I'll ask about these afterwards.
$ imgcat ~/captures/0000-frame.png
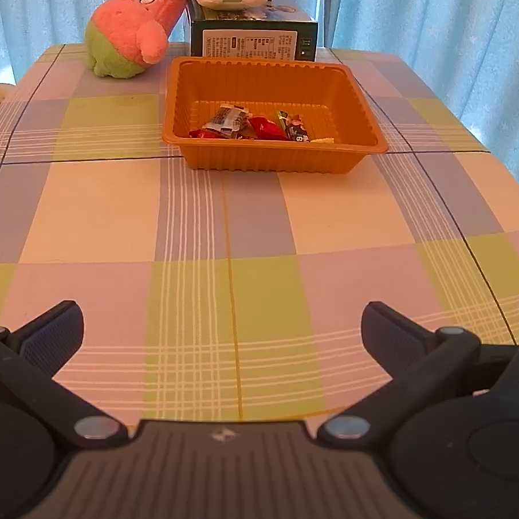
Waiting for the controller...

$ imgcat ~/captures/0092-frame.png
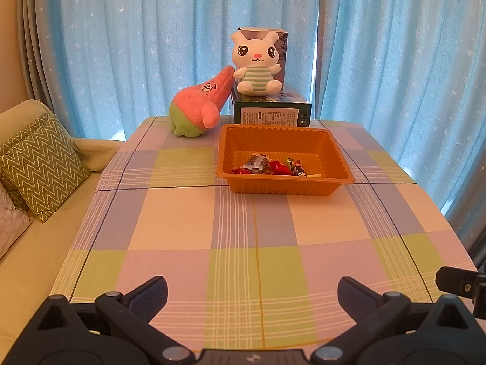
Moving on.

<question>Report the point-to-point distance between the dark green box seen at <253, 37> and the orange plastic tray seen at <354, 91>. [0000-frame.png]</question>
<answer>0.182 metres</answer>
